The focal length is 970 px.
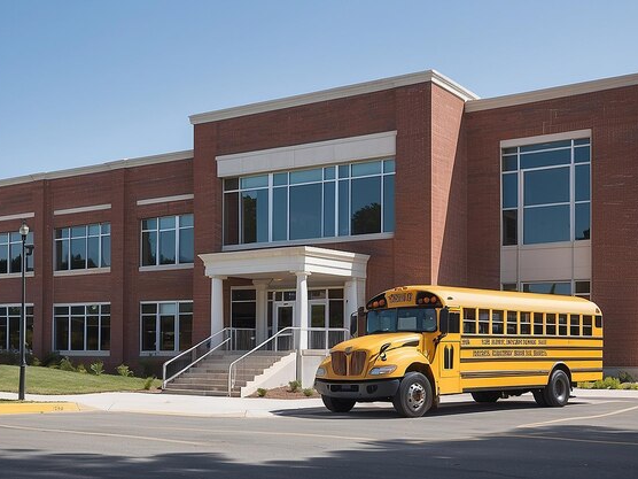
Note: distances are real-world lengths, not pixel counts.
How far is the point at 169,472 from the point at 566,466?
4947 mm

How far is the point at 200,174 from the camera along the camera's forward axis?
39.4m

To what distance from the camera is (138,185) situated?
142ft

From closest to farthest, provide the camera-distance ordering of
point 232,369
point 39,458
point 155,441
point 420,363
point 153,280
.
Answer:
point 39,458 → point 155,441 → point 420,363 → point 232,369 → point 153,280

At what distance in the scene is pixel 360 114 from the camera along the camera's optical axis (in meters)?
35.4

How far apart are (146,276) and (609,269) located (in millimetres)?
20081

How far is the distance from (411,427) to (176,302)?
25026 mm

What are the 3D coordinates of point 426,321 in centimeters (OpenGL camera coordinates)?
(240, -182, -2168)

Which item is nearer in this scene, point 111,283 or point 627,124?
point 627,124

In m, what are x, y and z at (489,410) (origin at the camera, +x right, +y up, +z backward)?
(4.04, -4.06, -23.04)

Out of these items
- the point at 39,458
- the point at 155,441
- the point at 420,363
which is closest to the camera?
the point at 39,458

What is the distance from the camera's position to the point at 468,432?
17055 mm

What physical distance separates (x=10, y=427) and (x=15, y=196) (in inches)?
1282

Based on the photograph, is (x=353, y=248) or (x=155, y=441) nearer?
(x=155, y=441)

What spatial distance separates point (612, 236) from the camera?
33.3 metres

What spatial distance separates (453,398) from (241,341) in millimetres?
11003

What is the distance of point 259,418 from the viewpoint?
70.2 feet

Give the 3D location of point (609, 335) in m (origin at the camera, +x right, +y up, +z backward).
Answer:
(9.89, -3.28, -33.08)

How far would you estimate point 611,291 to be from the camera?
33.2 metres

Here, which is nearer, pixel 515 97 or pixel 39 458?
pixel 39 458

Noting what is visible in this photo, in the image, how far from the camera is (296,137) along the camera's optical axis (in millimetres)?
36773

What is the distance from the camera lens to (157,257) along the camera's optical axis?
42778 mm

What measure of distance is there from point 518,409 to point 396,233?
1187cm
